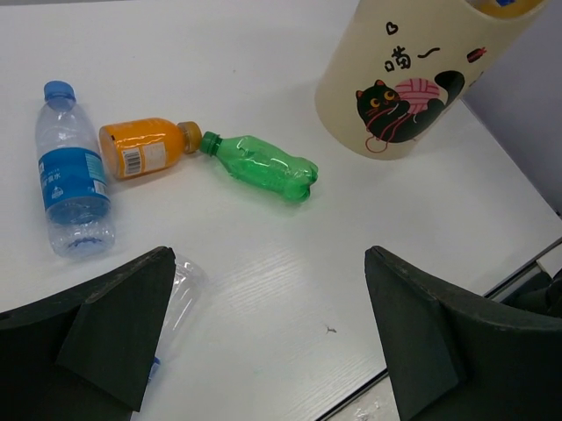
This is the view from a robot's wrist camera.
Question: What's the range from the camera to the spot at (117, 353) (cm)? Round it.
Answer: Looks like 10 centimeters.

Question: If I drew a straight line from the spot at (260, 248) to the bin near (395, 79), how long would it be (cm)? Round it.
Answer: 28 centimeters

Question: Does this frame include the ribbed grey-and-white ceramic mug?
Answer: no

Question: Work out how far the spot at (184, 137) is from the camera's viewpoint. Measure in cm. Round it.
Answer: That's 44 centimeters.

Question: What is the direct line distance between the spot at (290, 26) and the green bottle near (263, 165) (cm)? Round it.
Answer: I'd say 38 centimeters.

